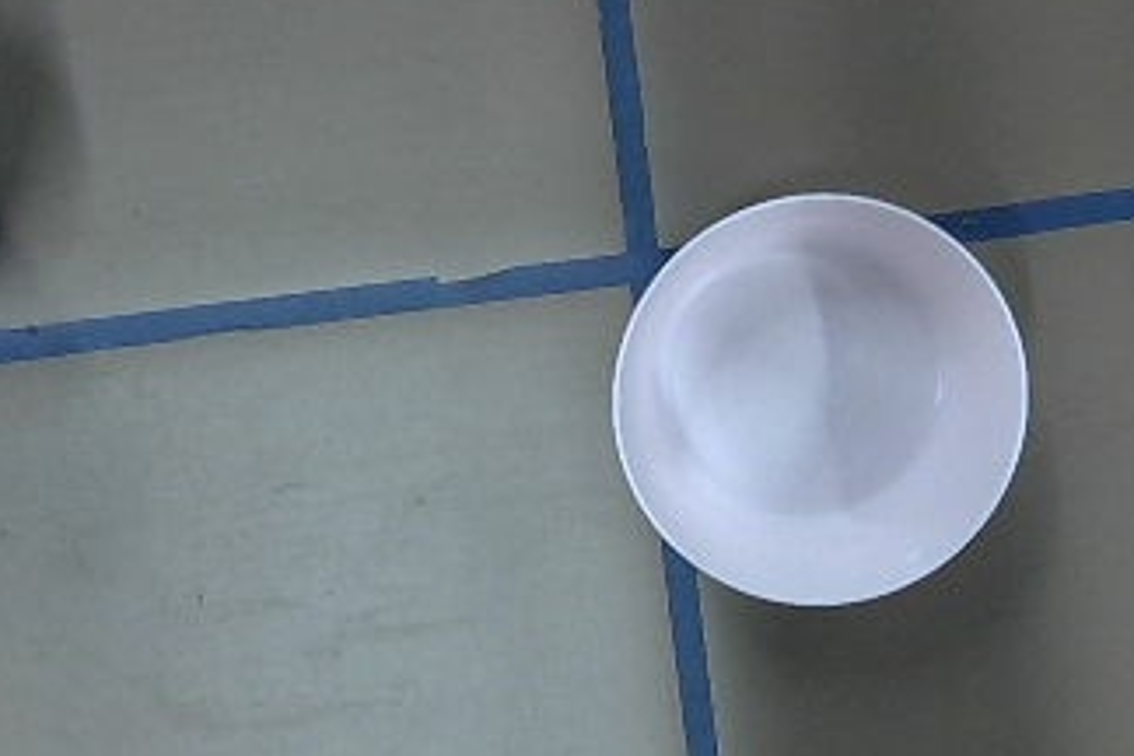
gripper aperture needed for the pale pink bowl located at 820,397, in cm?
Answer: about 12 cm
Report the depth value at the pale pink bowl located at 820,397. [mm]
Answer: about 505 mm
